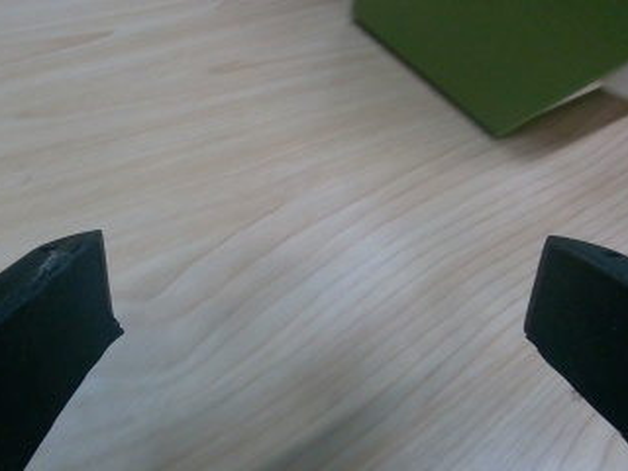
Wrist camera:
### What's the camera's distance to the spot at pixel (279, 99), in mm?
207 millimeters

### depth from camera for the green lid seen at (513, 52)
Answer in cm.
18.4 centimeters

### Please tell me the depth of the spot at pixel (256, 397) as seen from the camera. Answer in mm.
126 millimeters

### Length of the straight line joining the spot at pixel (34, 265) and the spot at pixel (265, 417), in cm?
8.0 centimeters

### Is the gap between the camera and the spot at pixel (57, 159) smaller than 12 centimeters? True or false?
false

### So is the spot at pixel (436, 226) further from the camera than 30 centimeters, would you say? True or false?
false

